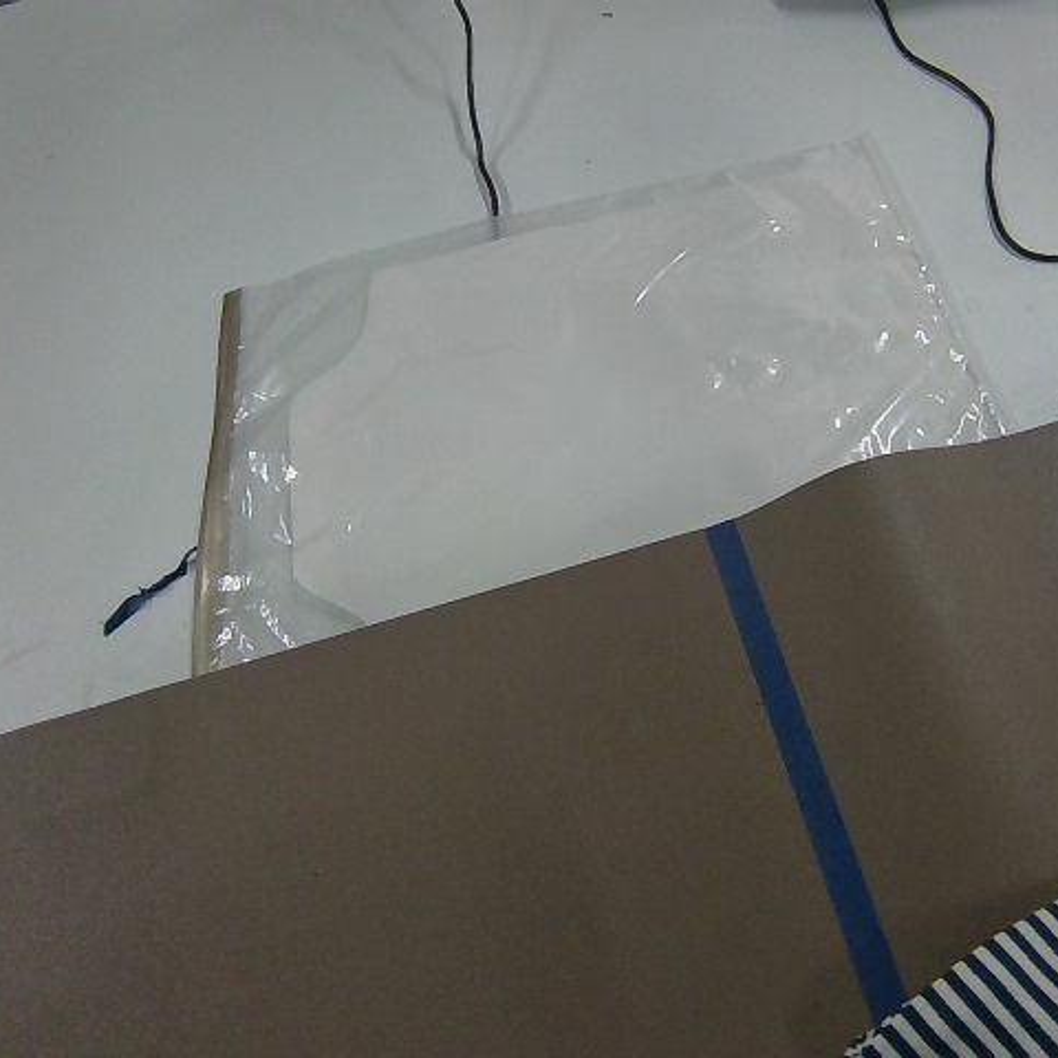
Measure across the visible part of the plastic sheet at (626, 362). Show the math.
True size ≈ 37.5 cm
Edges: (208, 485), (930, 274)
Size in pixels = √((930 - 208)² + (485 - 274)²) = 752 px
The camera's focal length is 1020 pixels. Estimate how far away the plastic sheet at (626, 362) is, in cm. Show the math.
Distance from the camera = focal length · true size / size in pixels = 1020 · 37.5 / 752 = 50.9 cm
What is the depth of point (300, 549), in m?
0.477
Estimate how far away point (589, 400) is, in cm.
50.1
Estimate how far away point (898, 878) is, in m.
0.271
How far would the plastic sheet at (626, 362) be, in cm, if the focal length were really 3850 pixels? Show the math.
Distance from the camera = focal length · true size / size in pixels = 3850 · 37.5 / 752 = 192.0 cm
